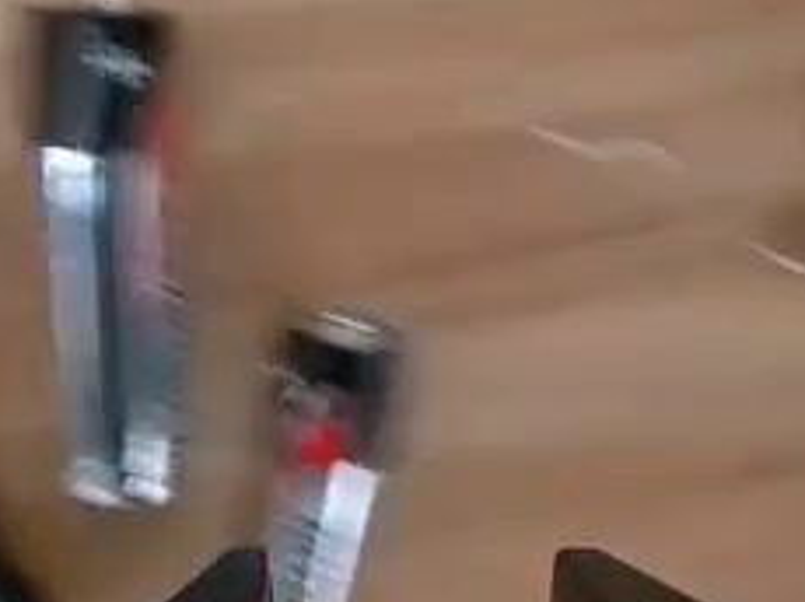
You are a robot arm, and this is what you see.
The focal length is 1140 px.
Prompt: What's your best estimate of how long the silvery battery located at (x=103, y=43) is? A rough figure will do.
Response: 0.06 m

